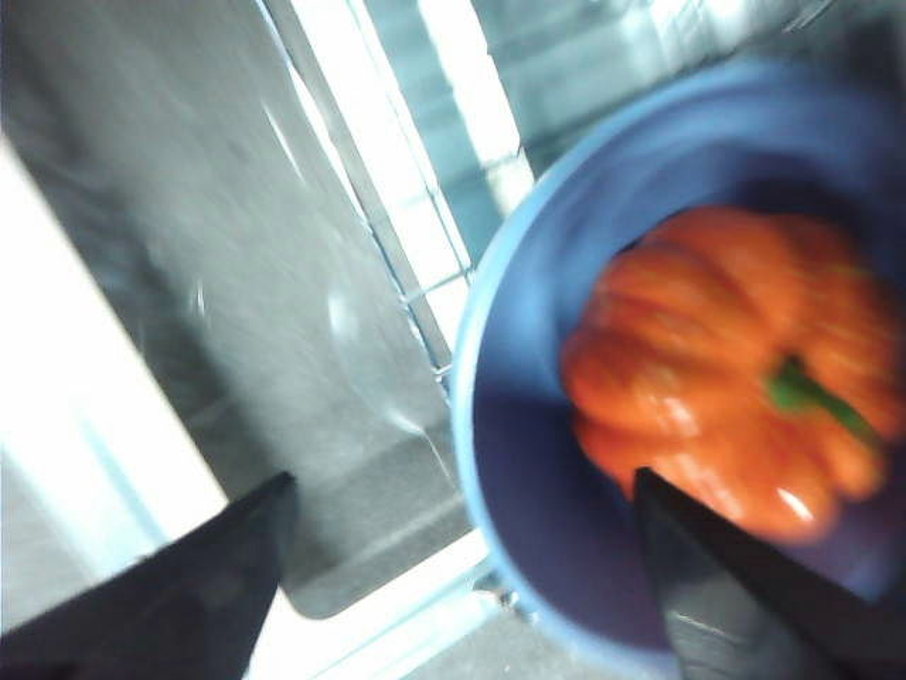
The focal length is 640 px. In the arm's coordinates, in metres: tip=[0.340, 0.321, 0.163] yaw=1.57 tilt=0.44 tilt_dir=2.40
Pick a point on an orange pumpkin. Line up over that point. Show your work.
Orange pumpkin: pixel (722, 369)
Where the gripper would land: (361, 394)
Offset right in the picture ≈ 0.079 m
Offset up in the picture ≈ 0.020 m
Picture right, in the arm's axes = (cos(yaw), sin(yaw)) = (cos(1.57), sin(1.57)) = (0.001, 1.000)
Picture up, in the arm's axes = (-sin(yaw), cos(yaw)) = (-1.000, 0.001)
Move = offset right · picture right + offset up · picture up = 0.079 · (0.001, 1.000) + 0.020 · (-1.000, 0.001) = (-0.020, 0.079) m
New position = tip + move = (0.340, 0.321) + (-0.020, 0.079) = (0.320, 0.400) m
Length of the move = √((-0.020)² + 0.079²) = 0.081 m
Lined up before moving (within 0.02 m)? 0.081 ≥ 0.02, so no
